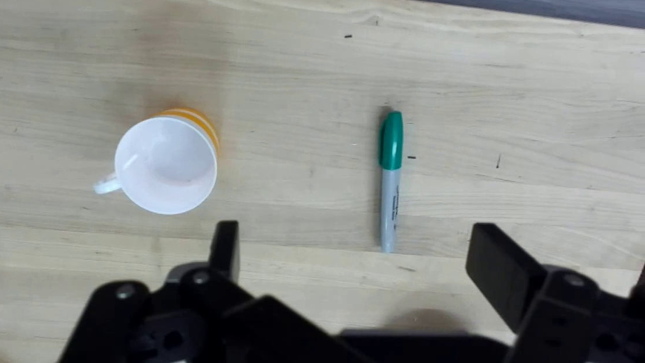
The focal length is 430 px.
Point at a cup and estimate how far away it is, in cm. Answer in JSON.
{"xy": [168, 146], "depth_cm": 37.4}
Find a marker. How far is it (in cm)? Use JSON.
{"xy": [390, 135], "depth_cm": 37.9}
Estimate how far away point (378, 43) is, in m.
0.370
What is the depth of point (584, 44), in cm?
37.9
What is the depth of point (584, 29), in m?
0.375
